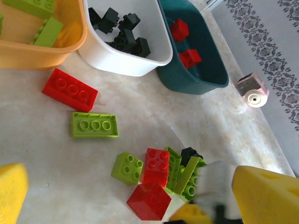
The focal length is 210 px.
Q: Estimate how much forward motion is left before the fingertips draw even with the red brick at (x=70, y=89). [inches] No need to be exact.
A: Approximately 7 inches.
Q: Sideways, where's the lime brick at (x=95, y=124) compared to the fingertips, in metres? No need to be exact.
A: 0.05 metres to the left, more or less.
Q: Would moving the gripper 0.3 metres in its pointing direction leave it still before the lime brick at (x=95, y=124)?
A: no
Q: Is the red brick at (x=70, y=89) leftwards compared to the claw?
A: yes
